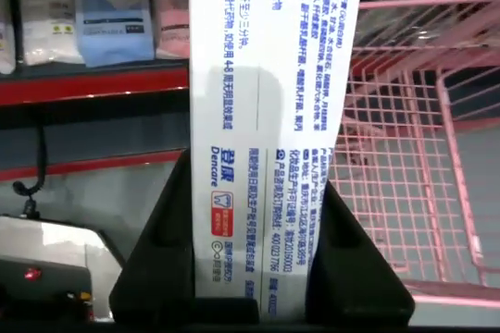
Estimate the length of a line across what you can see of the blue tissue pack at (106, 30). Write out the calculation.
Physical size ~ 12.3 cm
Edges: (76, 34), (151, 26)
Apparent size = sqrt((151 - 76)**2 + (34 - 26)**2) = 75 px
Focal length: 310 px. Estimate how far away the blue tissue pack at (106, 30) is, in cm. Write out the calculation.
Depth = focal length * physical size / apparent size = 310 * 12.3 / 75 = 50.8 cm
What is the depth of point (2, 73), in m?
0.519
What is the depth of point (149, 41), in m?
0.521
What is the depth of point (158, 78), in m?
0.563
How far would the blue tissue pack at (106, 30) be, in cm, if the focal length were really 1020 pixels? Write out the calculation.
Depth = focal length * physical size / apparent size = 1020 * 12.3 / 75 = 167.3 cm
